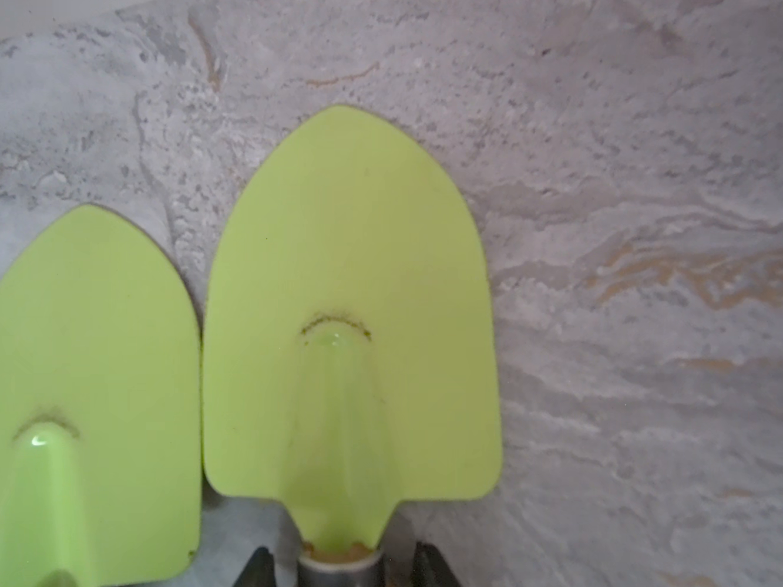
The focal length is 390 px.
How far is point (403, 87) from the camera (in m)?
0.11
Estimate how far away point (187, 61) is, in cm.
11.5
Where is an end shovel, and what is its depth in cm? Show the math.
Position in the image: (350, 316)
Edges: (204, 409), (497, 400)
Size in pixels = sqrt((497 - 204)^2 + (409 - 400)^2) = 293 px
Actual size ≈ 7.0 cm
Depth = focal length * actual size / size in pixels = 390 * 7.0 / 293 = 9.3 cm
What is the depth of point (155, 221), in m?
0.11
